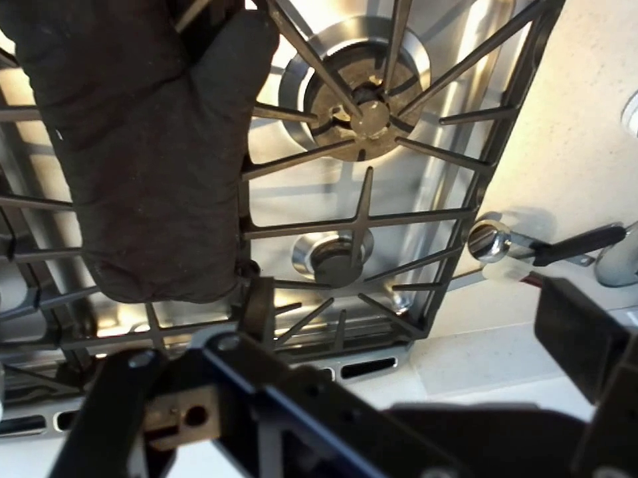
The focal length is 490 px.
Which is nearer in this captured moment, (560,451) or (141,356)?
(560,451)

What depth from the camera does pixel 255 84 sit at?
34.4cm

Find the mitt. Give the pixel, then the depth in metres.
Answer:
[149,186], 0.396 metres

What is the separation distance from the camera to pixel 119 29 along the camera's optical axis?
304 millimetres

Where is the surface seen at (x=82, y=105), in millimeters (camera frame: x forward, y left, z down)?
(336, 164, -93)

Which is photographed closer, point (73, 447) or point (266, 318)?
point (73, 447)

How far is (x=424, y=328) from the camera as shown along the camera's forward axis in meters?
0.710

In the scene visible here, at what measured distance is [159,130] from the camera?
364 millimetres

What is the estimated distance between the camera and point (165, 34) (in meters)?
0.321

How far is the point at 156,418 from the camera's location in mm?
103

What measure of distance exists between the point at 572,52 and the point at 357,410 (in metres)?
0.516

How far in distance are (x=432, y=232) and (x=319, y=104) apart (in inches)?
10.17

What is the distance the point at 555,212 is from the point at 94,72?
22.90 inches

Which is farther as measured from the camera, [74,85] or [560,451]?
[74,85]

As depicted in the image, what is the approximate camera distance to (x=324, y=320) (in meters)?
0.682

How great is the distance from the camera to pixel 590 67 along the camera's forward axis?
50.4cm

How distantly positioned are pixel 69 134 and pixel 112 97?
4.3cm

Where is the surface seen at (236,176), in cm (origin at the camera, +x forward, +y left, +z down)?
(40.1, 6.8, -5.1)
